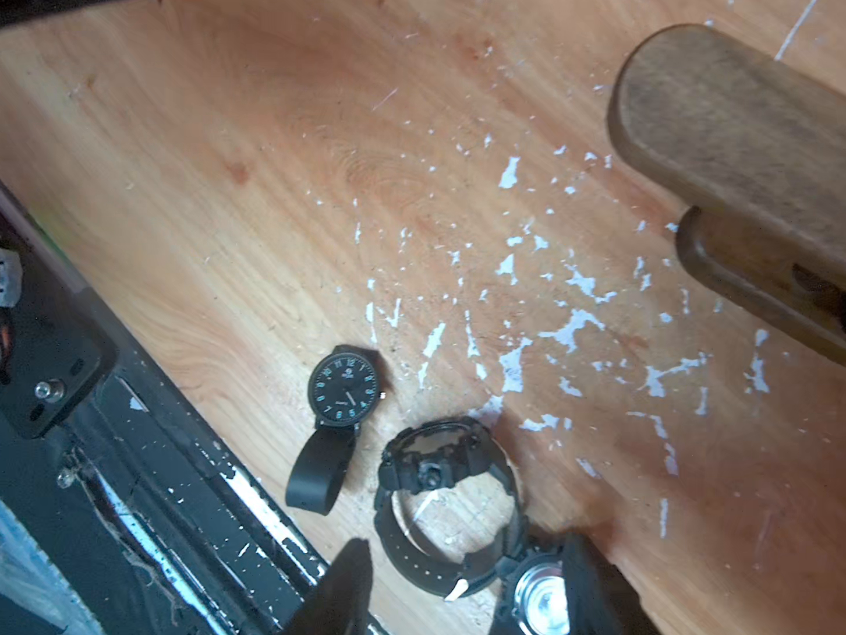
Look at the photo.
Which direction should the gripper move sideways to line up with the round-faced watch at (343, 383)?
A: right
B: left
Answer: B: left
Moving the gripper 20 centimetres ahead, are its fingertips carried past the round-faced watch at (343, 383)?
A: Yes
B: No
Answer: A: Yes
In the wrist camera's frame, what's the left/right, up/down and forward/back translation from the round-faced watch at (343, 383) to the buckled loop watch at (449, 472)?
A: 5 centimetres right, 3 centimetres up, 2 centimetres back
B: 5 centimetres right, 3 centimetres down, 2 centimetres back
C: 5 centimetres left, 3 centimetres up, 2 centimetres back
D: 5 centimetres left, 3 centimetres down, 2 centimetres back
Answer: B: 5 centimetres right, 3 centimetres down, 2 centimetres back
